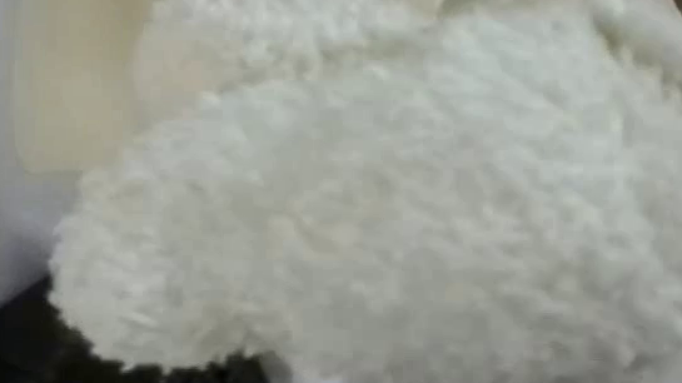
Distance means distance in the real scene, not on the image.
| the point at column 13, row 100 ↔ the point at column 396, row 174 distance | 0.149 metres. |
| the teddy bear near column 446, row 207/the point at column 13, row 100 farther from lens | The point at column 13, row 100. |
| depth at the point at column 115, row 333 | 0.132 metres. |
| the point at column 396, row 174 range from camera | 0.121 metres. |
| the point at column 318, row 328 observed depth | 0.124 metres. |
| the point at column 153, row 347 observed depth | 0.132 metres. |
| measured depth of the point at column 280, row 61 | 0.132 metres. |
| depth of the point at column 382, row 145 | 0.123 metres. |
